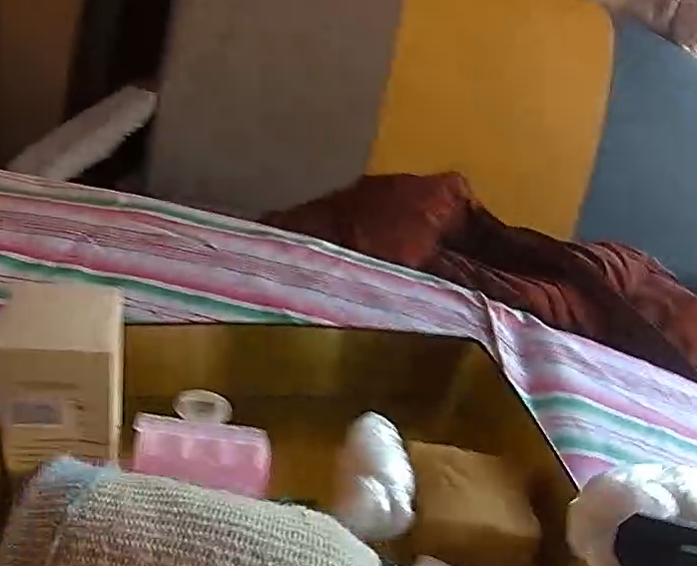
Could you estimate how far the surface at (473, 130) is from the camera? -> 39.7 inches
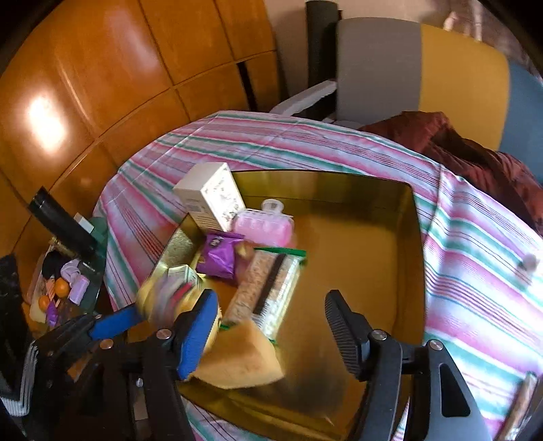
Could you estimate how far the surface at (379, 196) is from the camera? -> 9.3 inches
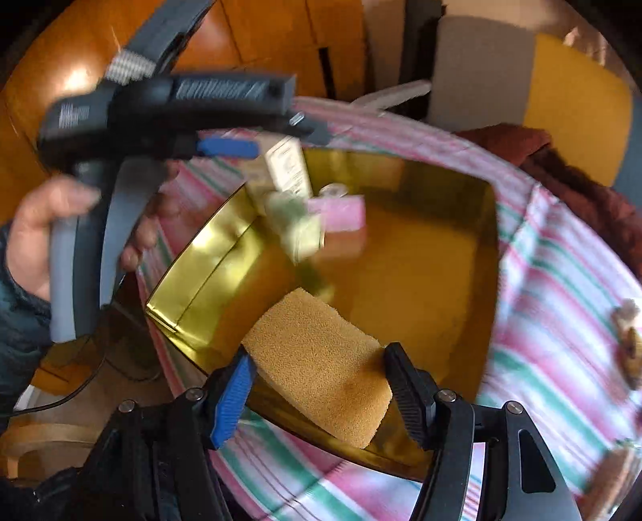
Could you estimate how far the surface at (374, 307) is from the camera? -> 8.4 inches
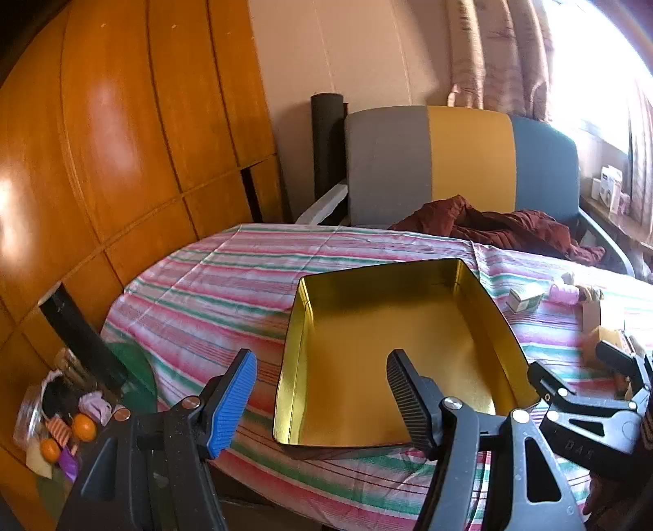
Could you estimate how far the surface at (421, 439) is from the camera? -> 2.7 inches
